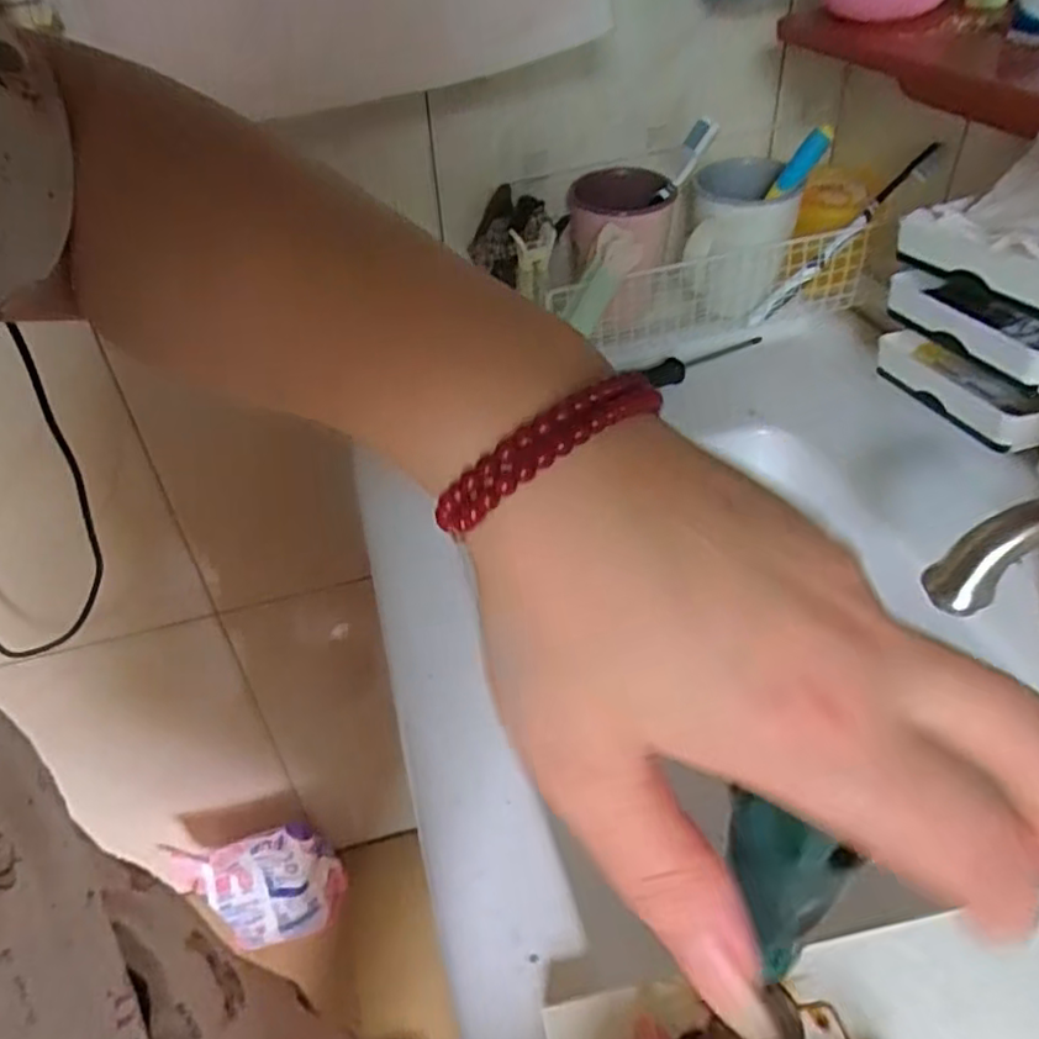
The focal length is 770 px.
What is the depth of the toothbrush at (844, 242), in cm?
57.7
